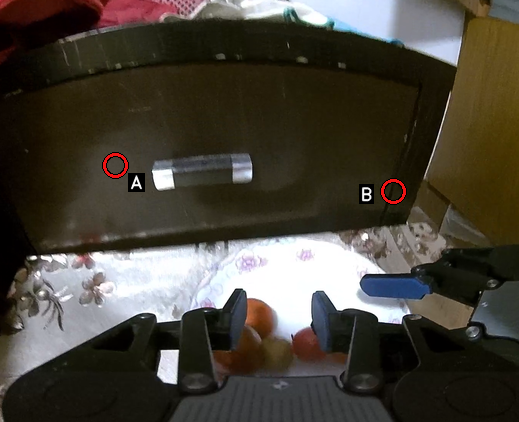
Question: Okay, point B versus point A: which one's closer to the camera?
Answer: point A

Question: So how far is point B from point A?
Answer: around 31.3cm

